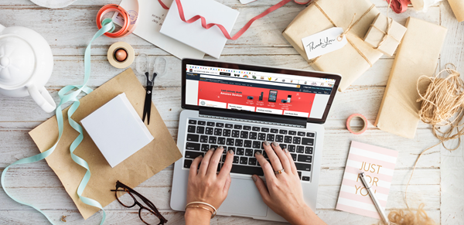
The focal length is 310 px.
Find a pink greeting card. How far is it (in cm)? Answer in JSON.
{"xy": [373, 176], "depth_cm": 67.6}
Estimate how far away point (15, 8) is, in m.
0.66
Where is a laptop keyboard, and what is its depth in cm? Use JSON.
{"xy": [248, 145], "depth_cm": 65.5}
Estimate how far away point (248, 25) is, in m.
0.66
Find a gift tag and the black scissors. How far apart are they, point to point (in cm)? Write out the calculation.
Gift tag: pixel (323, 42), depth ≈ 64.0 cm
Black scissors: pixel (150, 82), depth ≈ 66.0 cm
Gap in the image plane ≈ 37.2 cm
Depth gap = 66.0 − 64.0 = 2.0 cm
Straight-line distance = √(gap in the image plane² + depth gap²) = √(37.2² + 2.0²) = 37.3 cm
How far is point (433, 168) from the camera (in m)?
0.69
